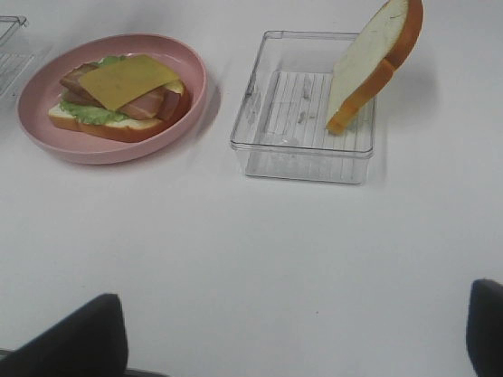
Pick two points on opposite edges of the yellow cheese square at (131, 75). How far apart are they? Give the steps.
Real span ~ 8.5 cm
Edges: (92, 95), (159, 62)
Span in pixels = sqrt((159 - 92)**2 + (95 - 62)**2) = 75 px
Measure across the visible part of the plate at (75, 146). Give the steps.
Real span ~ 19.8 cm
Edges: (20, 123), (207, 76)
Span in pixels = sqrt((207 - 20)**2 + (123 - 76)**2) = 193 px
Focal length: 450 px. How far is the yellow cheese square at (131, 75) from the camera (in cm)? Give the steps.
Distance from the camera = focal length * real span / span in pixels = 450 * 8.5 / 75 = 51.0 cm
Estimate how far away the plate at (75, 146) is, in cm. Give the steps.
Distance from the camera = focal length * real span / span in pixels = 450 * 19.8 / 193 = 46.2 cm
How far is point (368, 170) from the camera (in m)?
0.446
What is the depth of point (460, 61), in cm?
54.5
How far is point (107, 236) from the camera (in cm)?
41.4
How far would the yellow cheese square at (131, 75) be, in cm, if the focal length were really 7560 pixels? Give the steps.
Distance from the camera = focal length * real span / span in pixels = 7560 * 8.5 / 75 = 856.8 cm
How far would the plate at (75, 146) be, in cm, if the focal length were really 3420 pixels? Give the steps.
Distance from the camera = focal length * real span / span in pixels = 3420 * 19.8 / 193 = 350.9 cm
